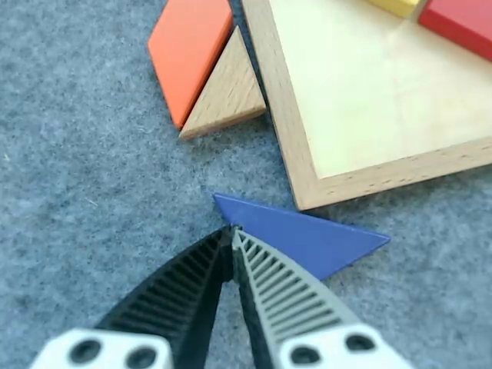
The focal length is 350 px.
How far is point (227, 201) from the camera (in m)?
0.124
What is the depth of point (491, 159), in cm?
12.0
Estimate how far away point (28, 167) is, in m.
0.138
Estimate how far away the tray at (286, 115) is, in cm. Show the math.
Actual span ~ 8.0 cm
Edges: (269, 106), (475, 54)
Span in the image = sqrt((475 - 269)**2 + (106 - 54)**2) = 212 px
Depth = focal length * actual span / span in the image = 350 * 8.0 / 212 = 13.2 cm
